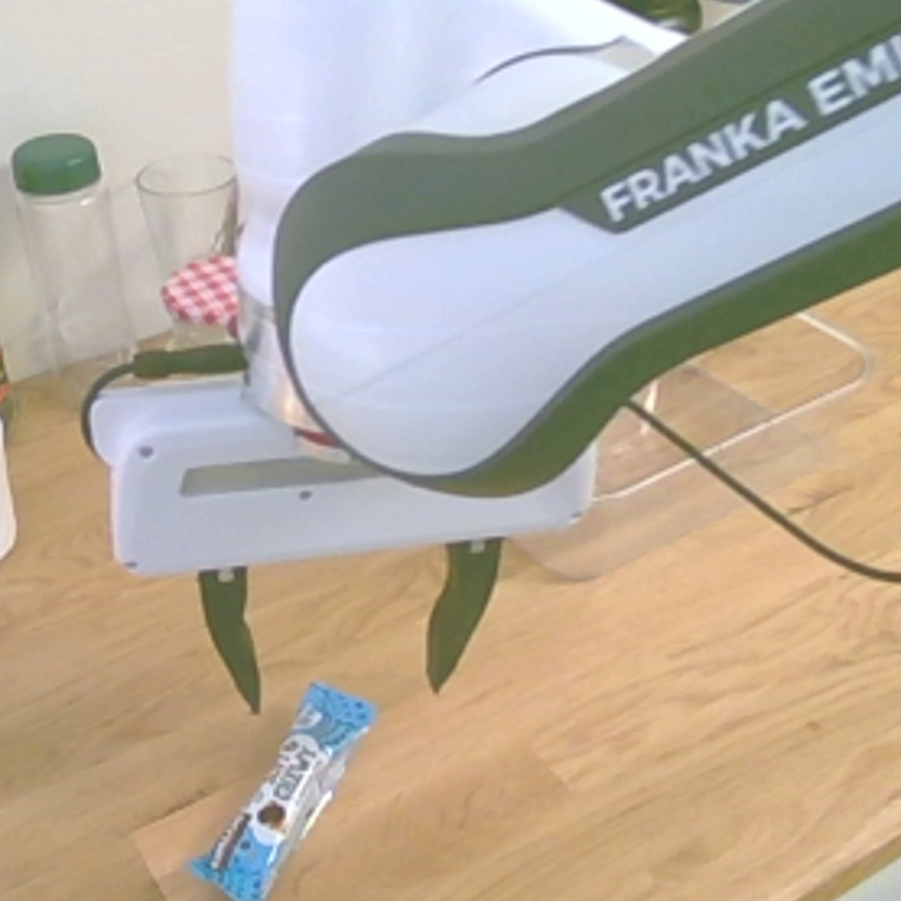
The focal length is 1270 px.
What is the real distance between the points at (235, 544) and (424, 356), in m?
0.226
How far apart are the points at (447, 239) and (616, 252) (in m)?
0.039
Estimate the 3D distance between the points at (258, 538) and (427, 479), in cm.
19.2
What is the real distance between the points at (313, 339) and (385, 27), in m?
0.114
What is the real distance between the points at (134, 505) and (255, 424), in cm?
5.9
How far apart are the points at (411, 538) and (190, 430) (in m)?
0.108
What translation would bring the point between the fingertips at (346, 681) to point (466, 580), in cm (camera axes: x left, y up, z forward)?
-5.2, 5.1, -4.3
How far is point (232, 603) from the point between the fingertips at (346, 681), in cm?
8.5
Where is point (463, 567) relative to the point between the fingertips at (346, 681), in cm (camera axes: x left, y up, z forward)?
-5.0, 5.7, -4.7
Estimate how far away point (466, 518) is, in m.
0.527
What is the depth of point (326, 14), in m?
0.378
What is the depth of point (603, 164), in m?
0.274
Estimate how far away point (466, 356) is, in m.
0.303
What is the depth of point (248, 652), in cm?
56.4
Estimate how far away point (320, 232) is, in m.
0.318
